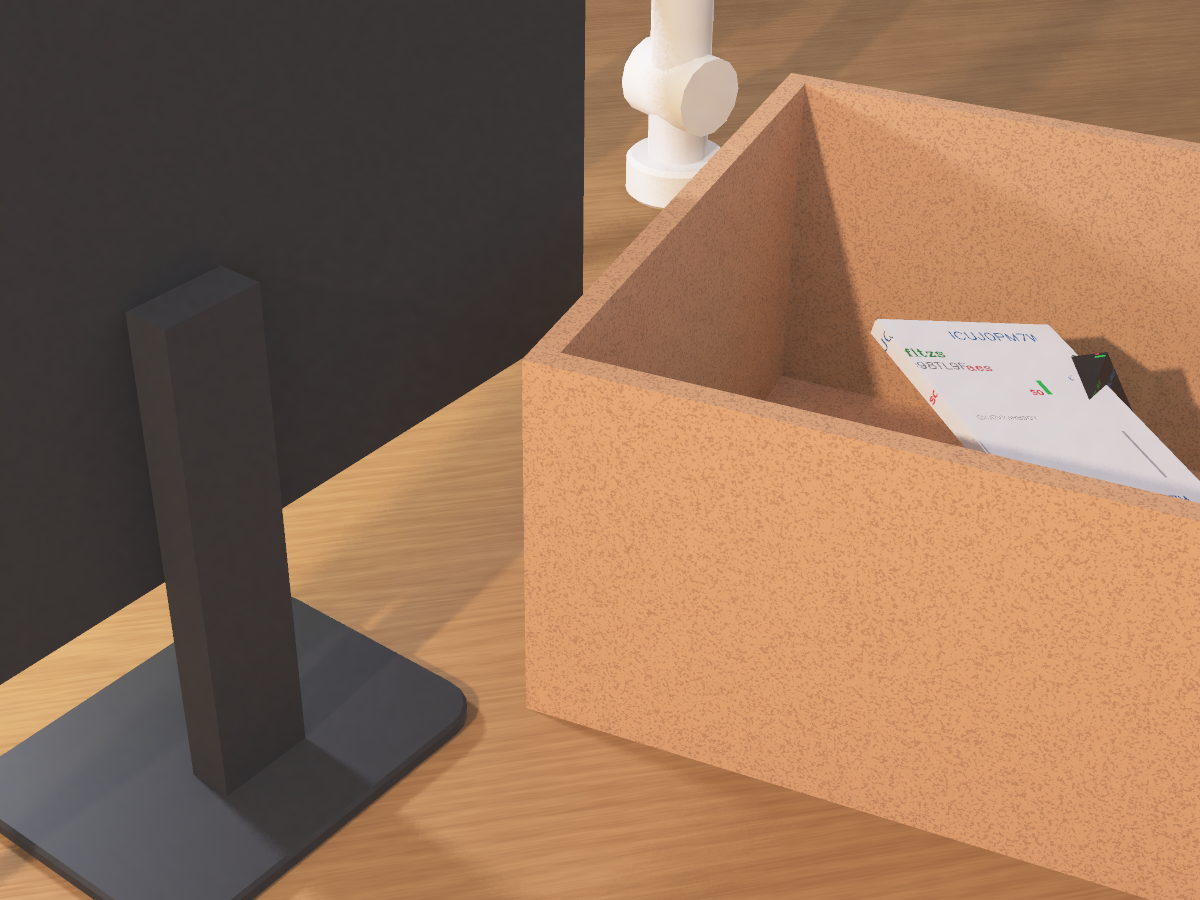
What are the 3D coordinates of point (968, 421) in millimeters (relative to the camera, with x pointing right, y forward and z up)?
(194, 968, 15)

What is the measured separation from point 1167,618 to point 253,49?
470 millimetres

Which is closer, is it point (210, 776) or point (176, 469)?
point (176, 469)

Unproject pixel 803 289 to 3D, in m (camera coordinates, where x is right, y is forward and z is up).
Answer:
(0.138, 1.249, 0.109)

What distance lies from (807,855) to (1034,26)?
1.207 meters

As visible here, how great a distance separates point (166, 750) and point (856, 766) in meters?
0.355

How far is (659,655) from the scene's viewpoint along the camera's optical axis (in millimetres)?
942

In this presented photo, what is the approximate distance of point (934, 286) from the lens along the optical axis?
120.7 cm

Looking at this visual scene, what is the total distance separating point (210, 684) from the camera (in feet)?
2.916

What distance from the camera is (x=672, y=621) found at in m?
0.926

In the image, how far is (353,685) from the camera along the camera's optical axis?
3.281 ft

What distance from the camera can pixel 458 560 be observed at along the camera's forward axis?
1.112 metres

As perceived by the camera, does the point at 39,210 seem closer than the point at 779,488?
Yes

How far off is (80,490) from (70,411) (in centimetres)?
4.0

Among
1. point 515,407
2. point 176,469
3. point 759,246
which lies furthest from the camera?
point 515,407

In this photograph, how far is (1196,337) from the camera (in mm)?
1151

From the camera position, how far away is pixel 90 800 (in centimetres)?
92.5
